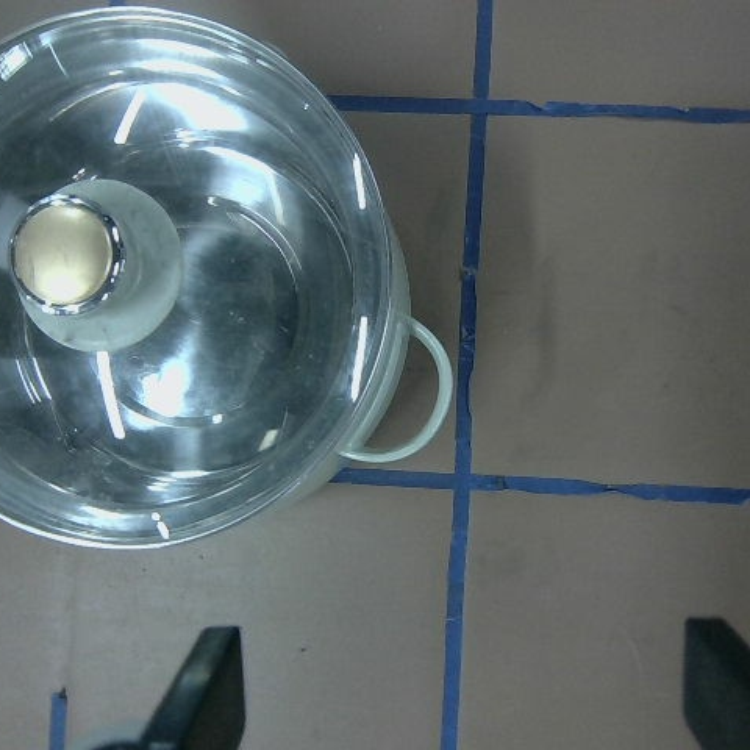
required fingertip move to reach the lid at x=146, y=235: left 5 inches; up 4 inches; forward 5 inches
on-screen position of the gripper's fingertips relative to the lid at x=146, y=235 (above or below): below
